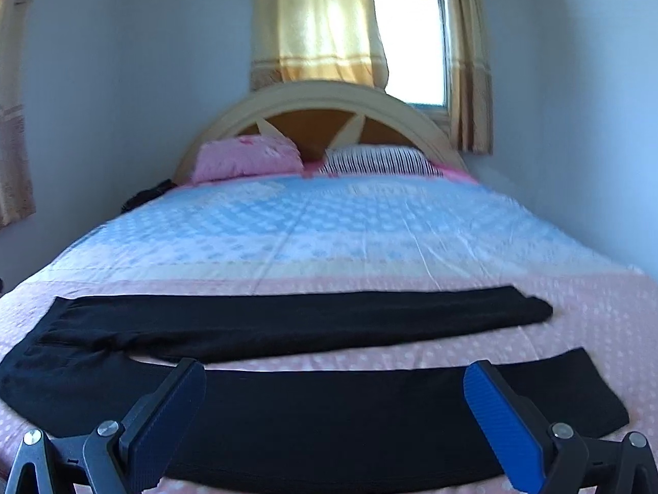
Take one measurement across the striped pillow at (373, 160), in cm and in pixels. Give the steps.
Physical size ≈ 56.4 cm
Edges: (322, 160), (430, 161)
Size in pixels = sqrt((430 - 322)^2 + (161 - 160)^2) = 108 px
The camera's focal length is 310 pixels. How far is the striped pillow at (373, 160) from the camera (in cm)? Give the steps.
Distance = focal length * physical size / size in pixels = 310 * 56.4 / 108 = 161.9 cm
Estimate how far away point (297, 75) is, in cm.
160.6
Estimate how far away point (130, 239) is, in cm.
77.2
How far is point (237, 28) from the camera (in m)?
1.457
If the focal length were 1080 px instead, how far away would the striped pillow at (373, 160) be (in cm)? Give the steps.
Distance = focal length * physical size / size in pixels = 1080 * 56.4 / 108 = 564.0 cm
